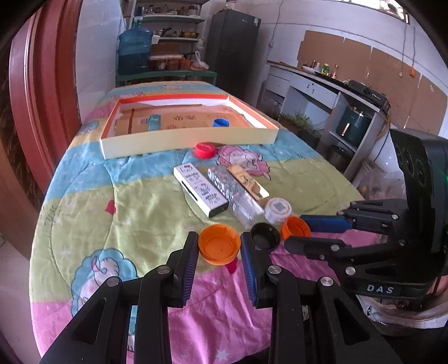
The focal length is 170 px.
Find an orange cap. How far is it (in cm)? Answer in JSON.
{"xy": [219, 248], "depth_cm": 12.0}
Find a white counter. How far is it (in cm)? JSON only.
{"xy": [317, 83], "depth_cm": 100.8}
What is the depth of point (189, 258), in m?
0.09
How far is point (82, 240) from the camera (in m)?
0.12
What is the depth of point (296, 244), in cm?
13.7
